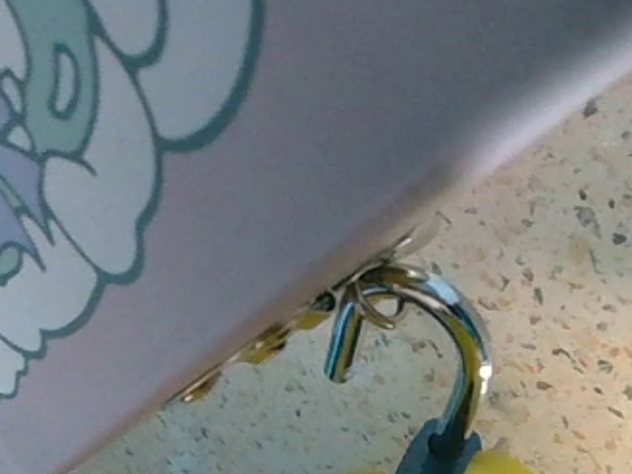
camera depth of the spot at pixel <555, 417> = 13.4 cm.
3D distance between the spot at pixel <284, 390> and the spot at pixel <553, 399> = 7.4 cm.
farther item, the spot at pixel <249, 411> vs the spot at pixel <523, 426> = The spot at pixel <249, 411>.
the spot at pixel <349, 459> camera depth = 18.0 cm.
camera range to the spot at pixel <565, 239> = 11.8 cm.
the spot at pixel <553, 399> camera distance = 13.2 cm.
